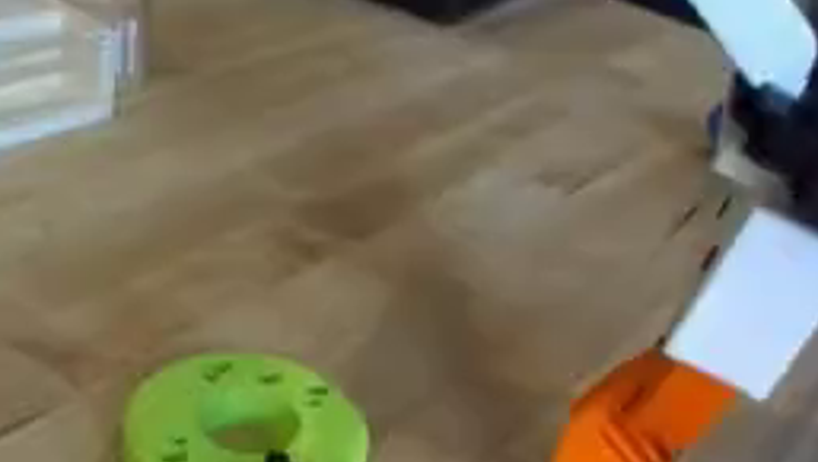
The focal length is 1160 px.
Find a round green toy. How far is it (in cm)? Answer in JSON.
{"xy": [249, 438], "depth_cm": 43.4}
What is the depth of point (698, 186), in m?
0.699
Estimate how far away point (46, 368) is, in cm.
45.8
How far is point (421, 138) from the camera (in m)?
0.688
